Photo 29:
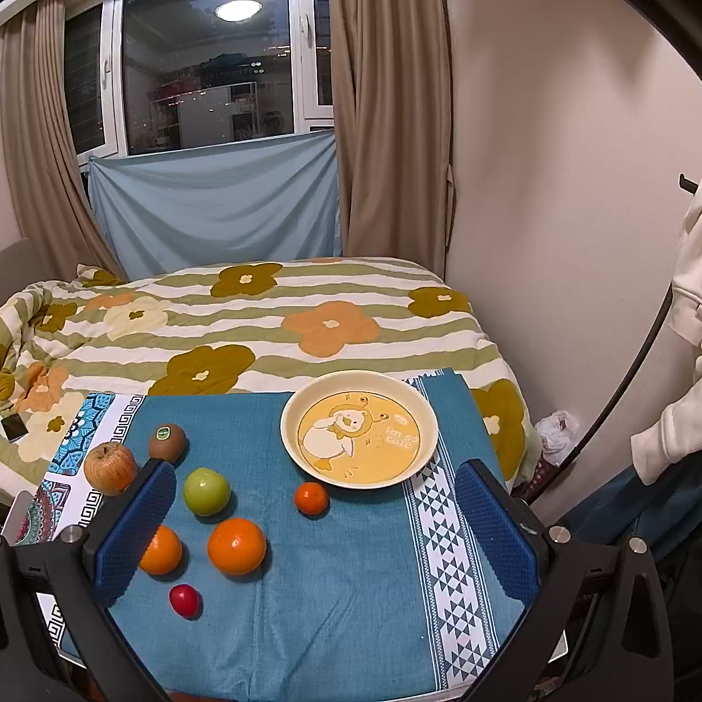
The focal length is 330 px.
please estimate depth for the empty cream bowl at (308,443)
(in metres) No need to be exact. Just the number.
0.43
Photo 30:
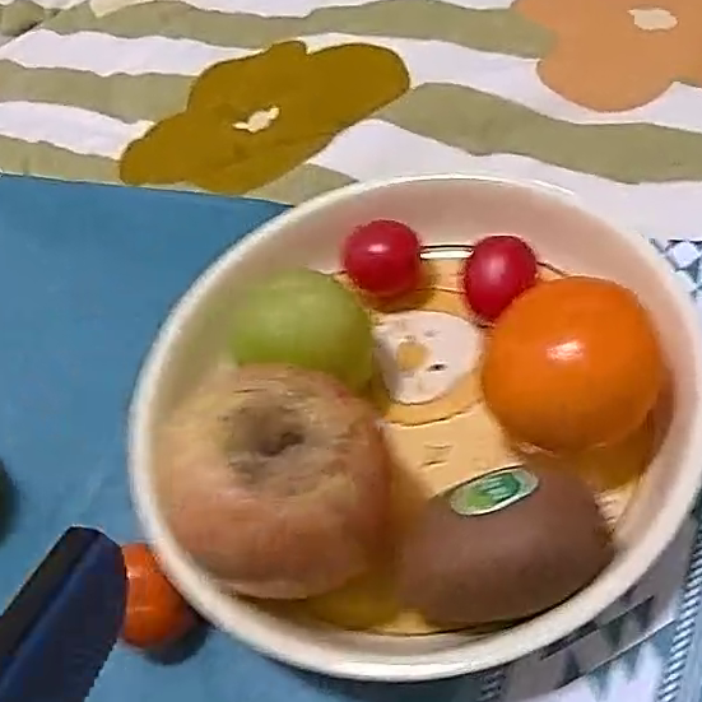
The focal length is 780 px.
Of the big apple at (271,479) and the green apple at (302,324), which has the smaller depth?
big apple
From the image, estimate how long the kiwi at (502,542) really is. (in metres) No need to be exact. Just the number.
0.06
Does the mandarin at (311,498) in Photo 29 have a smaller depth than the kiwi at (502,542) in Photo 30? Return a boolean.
False
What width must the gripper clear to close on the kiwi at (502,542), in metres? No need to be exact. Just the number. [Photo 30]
0.04
